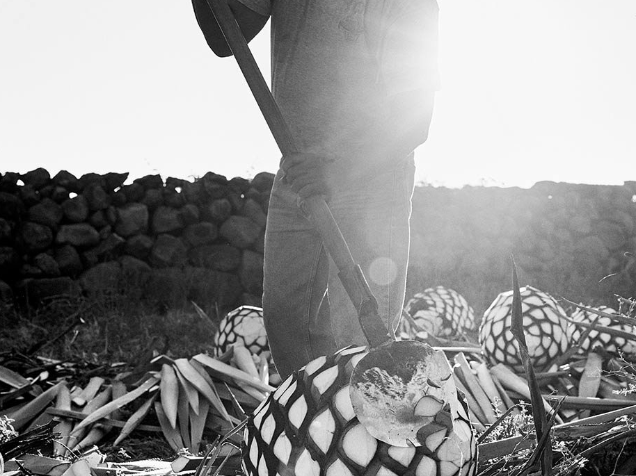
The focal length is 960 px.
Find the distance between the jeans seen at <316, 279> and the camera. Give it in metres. The jeans seen at <316, 279> sits about 2.919 metres away.
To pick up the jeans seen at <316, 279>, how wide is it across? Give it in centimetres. Approximately 49.0 centimetres.
